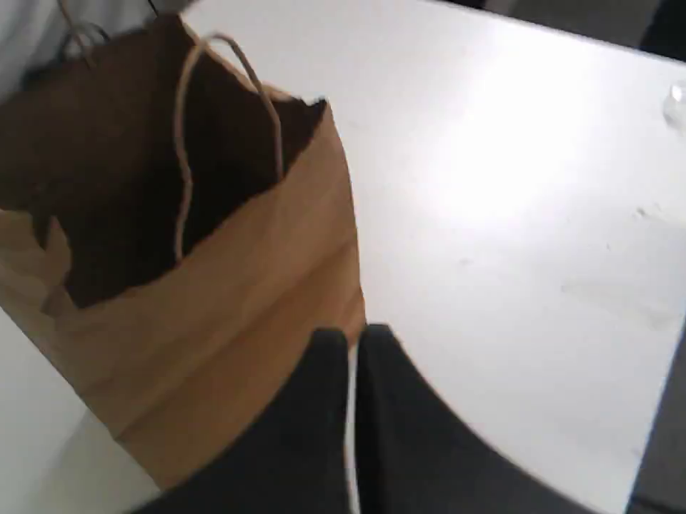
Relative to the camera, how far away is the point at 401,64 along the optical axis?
0.787m

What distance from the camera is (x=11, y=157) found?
402mm

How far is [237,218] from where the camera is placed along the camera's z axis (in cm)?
31.9

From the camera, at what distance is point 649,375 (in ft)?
1.744

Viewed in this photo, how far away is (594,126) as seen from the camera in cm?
69.4

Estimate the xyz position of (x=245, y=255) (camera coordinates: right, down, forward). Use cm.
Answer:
(-5.2, -0.1, 34.3)

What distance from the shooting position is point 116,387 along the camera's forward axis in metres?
0.358

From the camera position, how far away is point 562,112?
70.9 centimetres

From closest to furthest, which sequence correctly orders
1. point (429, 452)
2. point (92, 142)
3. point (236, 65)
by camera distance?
point (429, 452) → point (92, 142) → point (236, 65)

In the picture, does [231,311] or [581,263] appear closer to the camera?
[231,311]

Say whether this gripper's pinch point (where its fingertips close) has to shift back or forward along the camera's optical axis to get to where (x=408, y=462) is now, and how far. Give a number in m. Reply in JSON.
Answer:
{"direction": "back", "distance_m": 0.050}

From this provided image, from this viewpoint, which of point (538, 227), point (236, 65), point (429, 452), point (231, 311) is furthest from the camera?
point (236, 65)

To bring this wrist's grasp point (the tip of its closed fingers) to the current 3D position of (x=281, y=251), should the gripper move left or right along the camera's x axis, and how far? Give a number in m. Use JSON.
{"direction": "left", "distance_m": 0.037}

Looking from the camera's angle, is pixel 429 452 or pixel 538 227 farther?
pixel 538 227

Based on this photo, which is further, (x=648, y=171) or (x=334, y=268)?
(x=648, y=171)

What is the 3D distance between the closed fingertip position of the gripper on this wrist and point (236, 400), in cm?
32.0

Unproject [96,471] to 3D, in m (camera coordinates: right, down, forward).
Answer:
(-0.199, 0.173, 0.535)

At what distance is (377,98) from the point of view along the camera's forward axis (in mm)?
755

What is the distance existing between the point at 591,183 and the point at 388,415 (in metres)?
0.623

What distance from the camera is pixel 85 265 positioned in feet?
1.575

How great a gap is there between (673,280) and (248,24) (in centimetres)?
61.3

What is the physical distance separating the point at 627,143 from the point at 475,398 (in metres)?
0.332

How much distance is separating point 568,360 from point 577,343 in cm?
1.8

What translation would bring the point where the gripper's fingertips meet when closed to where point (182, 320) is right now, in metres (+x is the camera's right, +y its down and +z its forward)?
(-0.085, 0.011, 0.214)

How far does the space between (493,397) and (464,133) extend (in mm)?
306

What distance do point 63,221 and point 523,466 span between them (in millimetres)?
383

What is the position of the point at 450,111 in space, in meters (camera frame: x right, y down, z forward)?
(0.123, -0.167, 0.730)
